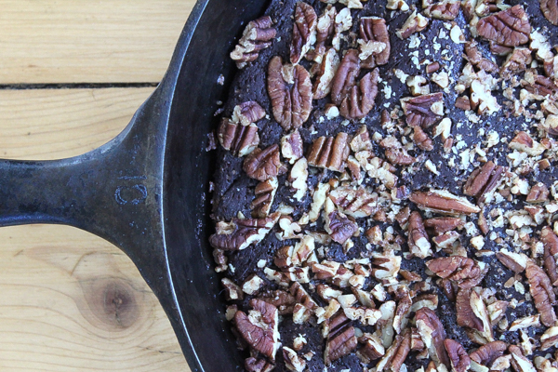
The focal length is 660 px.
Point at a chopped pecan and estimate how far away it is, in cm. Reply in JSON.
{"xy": [289, 93], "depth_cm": 27.4}
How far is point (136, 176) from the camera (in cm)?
25.4
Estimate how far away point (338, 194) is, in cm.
26.6
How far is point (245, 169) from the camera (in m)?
0.27
